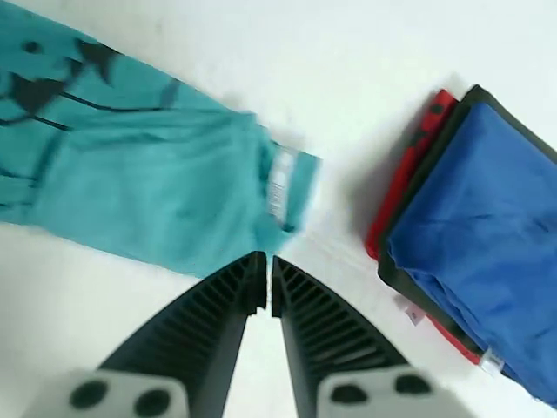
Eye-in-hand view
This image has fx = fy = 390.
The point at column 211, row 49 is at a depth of twenty-six centimetres.
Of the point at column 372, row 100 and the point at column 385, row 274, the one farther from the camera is the point at column 372, row 100.
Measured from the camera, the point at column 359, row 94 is twenty-eight centimetres away.
